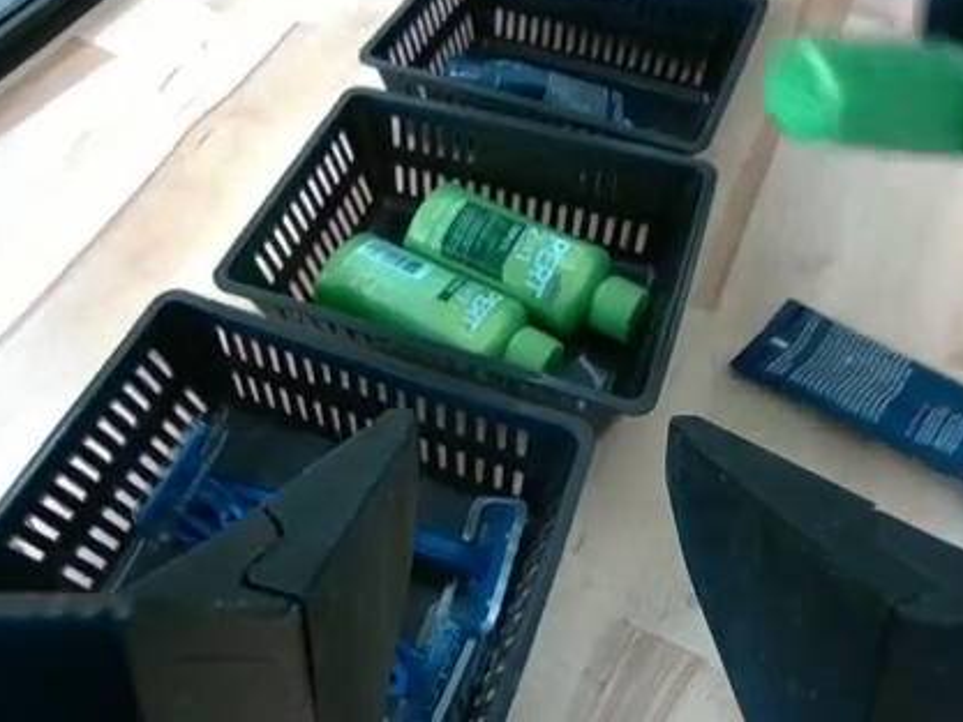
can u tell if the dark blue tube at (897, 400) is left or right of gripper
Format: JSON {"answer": "right"}
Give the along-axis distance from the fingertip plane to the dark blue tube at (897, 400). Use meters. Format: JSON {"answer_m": 0.145}
